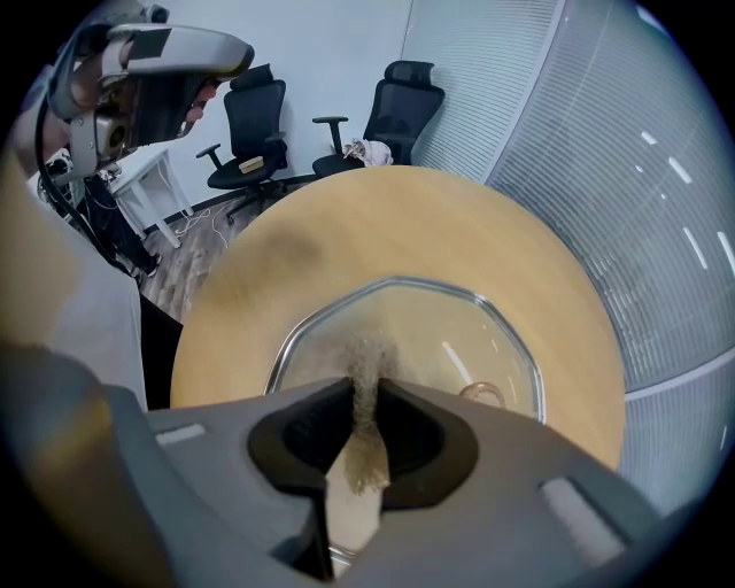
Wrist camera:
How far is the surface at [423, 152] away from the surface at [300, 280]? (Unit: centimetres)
133.4 cm or so.

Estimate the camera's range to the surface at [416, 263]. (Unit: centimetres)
Close to 22.6 cm.

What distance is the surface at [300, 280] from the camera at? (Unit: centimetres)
Its depth is about 18.9 cm.

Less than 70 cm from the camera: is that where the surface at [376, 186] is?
Yes

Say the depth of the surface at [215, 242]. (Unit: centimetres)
Its depth is about 111.1 cm.

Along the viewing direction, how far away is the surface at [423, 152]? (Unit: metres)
It's 0.984 m away.

